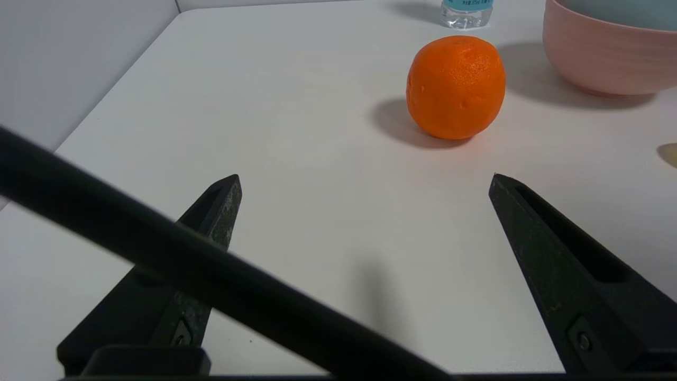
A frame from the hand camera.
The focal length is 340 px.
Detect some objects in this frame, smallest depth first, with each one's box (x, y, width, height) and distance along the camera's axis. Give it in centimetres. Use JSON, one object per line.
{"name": "orange fruit", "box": [406, 35, 100, 105], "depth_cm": 24.3}
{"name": "pink bowl", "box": [543, 0, 134, 96], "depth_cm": 27.6}

